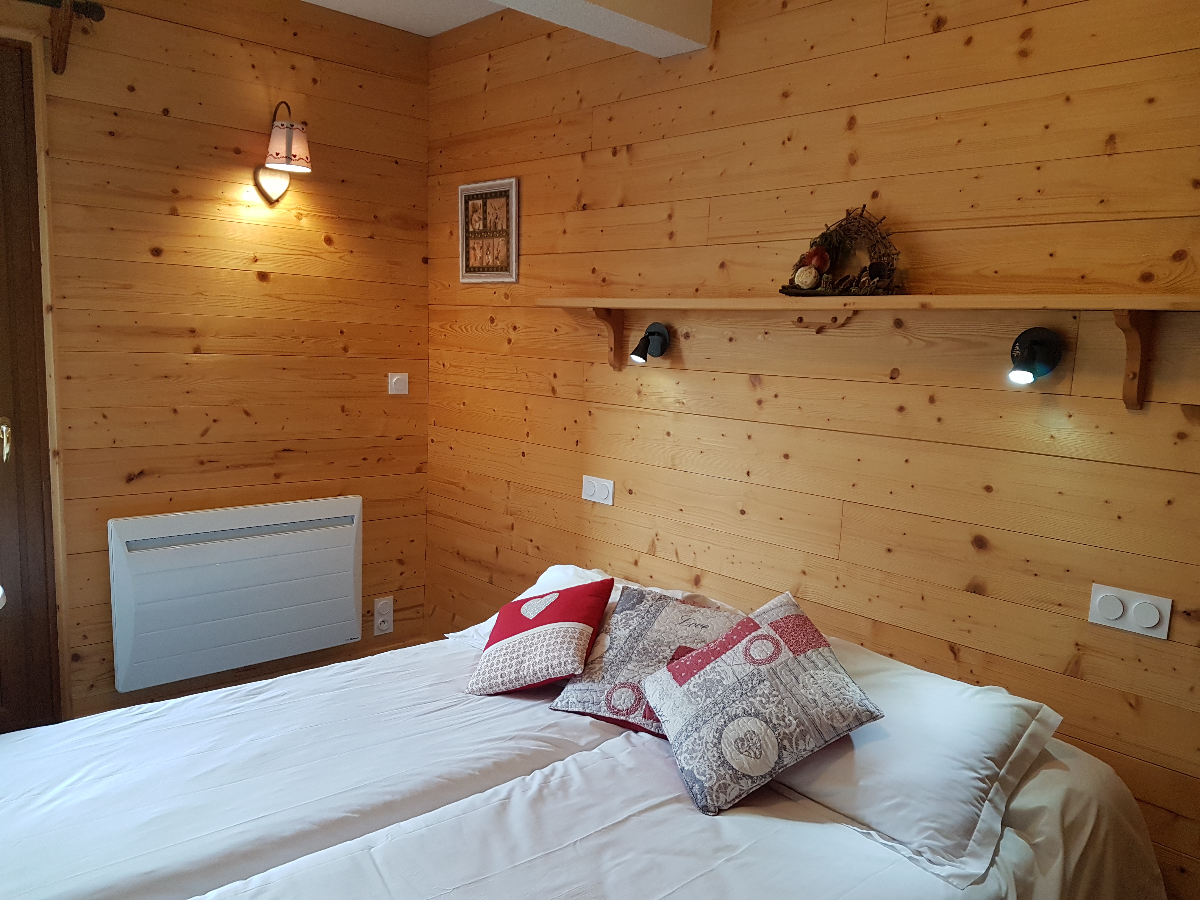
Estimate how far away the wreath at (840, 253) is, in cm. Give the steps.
Edges: (779, 289), (905, 289)
Actual size: about 31.7 cm
Size in the image = 905 - 779 = 126 px
Focal length: about 900 px
Distance from the camera = focal length * actual size / size in the image = 900 * 31.7 / 126 = 226.4 cm
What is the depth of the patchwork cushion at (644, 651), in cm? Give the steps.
Edges: (551, 708), (741, 616)
Actual size: about 50.1 cm
Size in the image = sqrt((741 - 551)^2 + (708 - 616)^2) = 211 px
Distance from the camera = focal length * actual size / size in the image = 900 * 50.1 / 211 = 213.7 cm
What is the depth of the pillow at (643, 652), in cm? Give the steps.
Edges: (551, 707), (741, 616)
Actual size: about 49.9 cm
Size in the image = sqrt((741 - 551)^2 + (707 - 616)^2) = 211 px
Distance from the camera = focal length * actual size / size in the image = 900 * 49.9 / 211 = 212.8 cm
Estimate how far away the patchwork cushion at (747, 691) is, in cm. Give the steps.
Edges: (673, 753), (836, 656)
Actual size: about 39.4 cm
Size in the image = sqrt((836 - 673)^2 + (753 - 656)^2) = 190 px
Distance from the camera = focal length * actual size / size in the image = 900 * 39.4 / 190 = 186.6 cm
